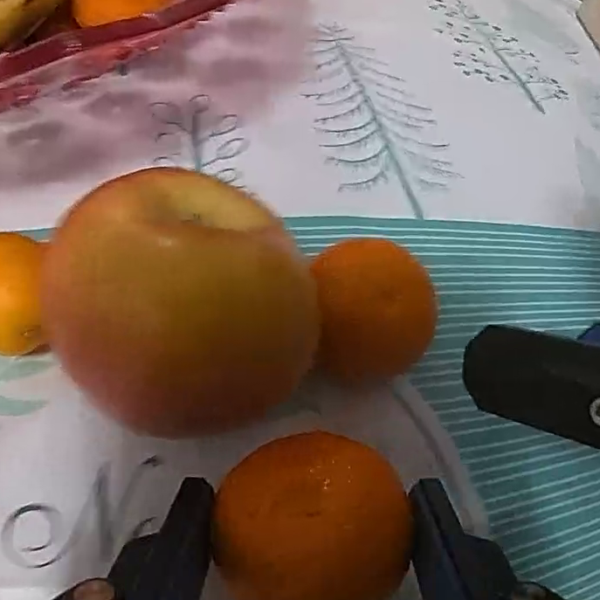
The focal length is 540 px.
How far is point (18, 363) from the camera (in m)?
0.137
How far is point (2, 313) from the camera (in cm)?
11.9
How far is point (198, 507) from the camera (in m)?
0.105
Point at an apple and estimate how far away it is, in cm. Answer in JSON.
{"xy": [177, 296], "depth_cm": 9.4}
